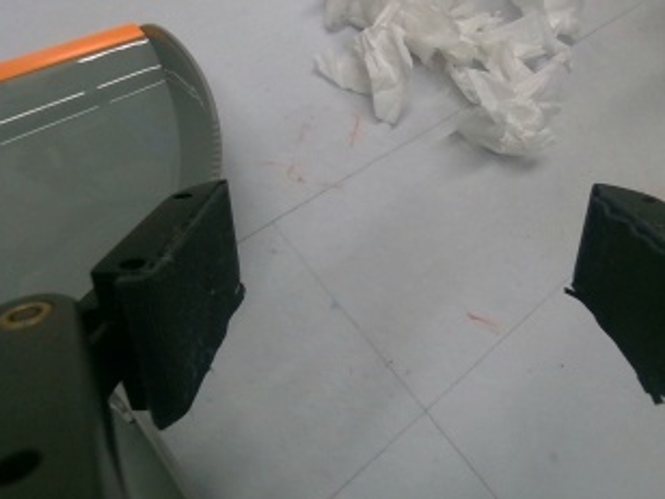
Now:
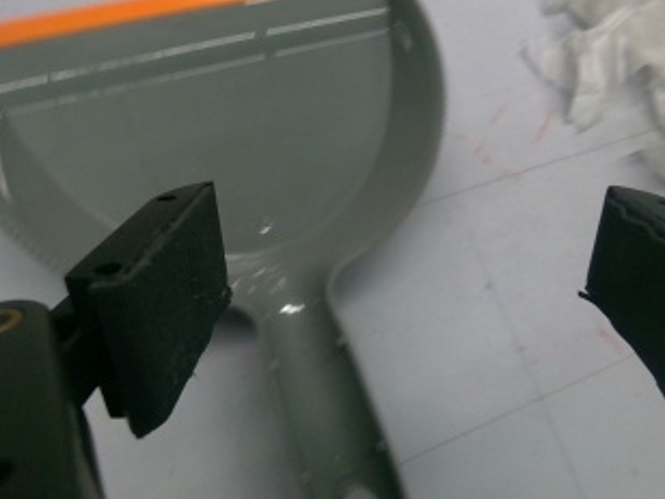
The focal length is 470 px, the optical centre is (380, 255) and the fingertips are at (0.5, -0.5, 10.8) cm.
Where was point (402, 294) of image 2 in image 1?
[237, 345]
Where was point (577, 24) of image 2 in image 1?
[363, 33]
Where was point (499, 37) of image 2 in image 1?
[289, 61]
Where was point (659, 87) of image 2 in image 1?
[455, 68]
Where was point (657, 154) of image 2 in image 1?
[470, 126]
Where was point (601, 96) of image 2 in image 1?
[399, 88]
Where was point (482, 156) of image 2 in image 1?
[296, 176]
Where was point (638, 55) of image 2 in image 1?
[421, 42]
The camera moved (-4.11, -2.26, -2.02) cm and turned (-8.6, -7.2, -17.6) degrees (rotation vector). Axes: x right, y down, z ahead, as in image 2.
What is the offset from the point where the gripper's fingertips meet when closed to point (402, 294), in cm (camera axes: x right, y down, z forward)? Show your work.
In image 1: (237, 345)
Lens distortion: small
With the camera's turn undone = (237, 345) rotated by (8.6, 7.2, 17.6) degrees = (291, 236)
Disparity in x = 291 - 402 = -111 px
Pixels from centre = 291 - 380 = -89 px
Depth = (focal length · move right - pixels from centre · move ahead) / disparity = (470 · (-4.11) - (-89) · (-2.02)) / (-111) = (-1931.7 - 179.78) / (-111) = -2111.48 / (-111) = 19.0 cm
Right of the camera = (x - centre x) · depth / focal length = (402 - 380) · 19.0 / 470 = 0.9 cm
Down from the camera = (y - centre y) · depth / focal length = (294 - 255) · 19.0 / 470 = 1.6 cm
From the fingertips = (right, down, depth) - fingertips = (0.9, 1.6, 19.0) - (0.5, -0.5, 10.8) = (0.4, 2.1, 8.2) cm
Is that point where the fingertips would close? no
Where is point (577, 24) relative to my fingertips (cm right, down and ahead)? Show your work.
In image 1: (363, 33)
Lens distortion: small
With the camera's turn undone = (363, 33) rotated by (8.6, 7.2, 17.6) degrees = (509, -48)
Disparity in y = -48 - 24 = -72 px
Pixels from centre = -48 - 255 = -303 px
Depth = (focal length · move down - pixels from centre · move ahead) / disparity = (470 · (-2.26) - (-303) · (-2.02)) / (-72) = (-1062.2 - 612.06) / (-72) = -1674.26 / (-72) = 23.3 cm
Right of the camera = (x - centre x) · depth / focal length = (577 - 380) · 23.3 / 470 = 9.8 cm
Down from the camera = (y - centre y) · depth / focal length = (24 - 255) · 23.3 / 470 = -11.5 cm
From the fingertips = (right, down, depth) - fingertips = (9.8, -11.5, 23.3) - (0.5, -0.5, 10.8) = (9.3, -11.0, 12.5) cm
Is that point where the fingertips would close? no
